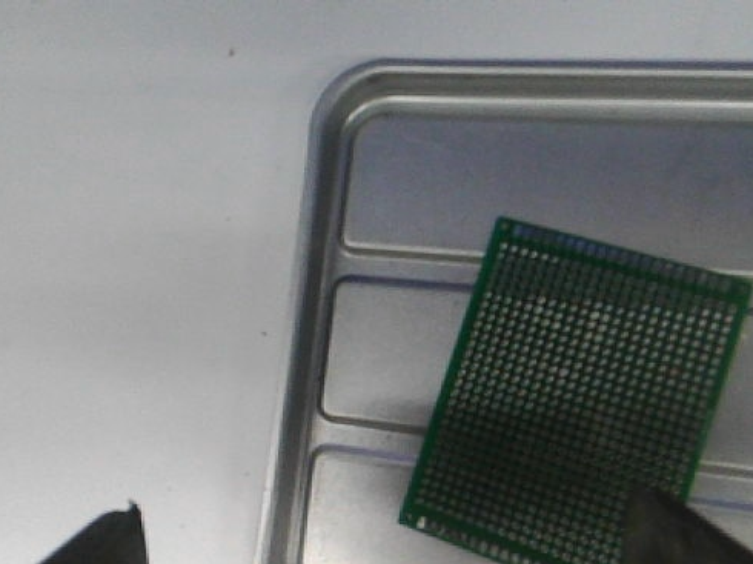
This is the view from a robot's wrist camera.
[request] Which side edge of the image is the grey metal tray at (729, 169) close to, left or right?
[reply] Right.
[request] Sliding the thin green circuit board at (595, 349) straight sideways out of the frame, which way is the shorter trip, left or right?
[reply] Right.
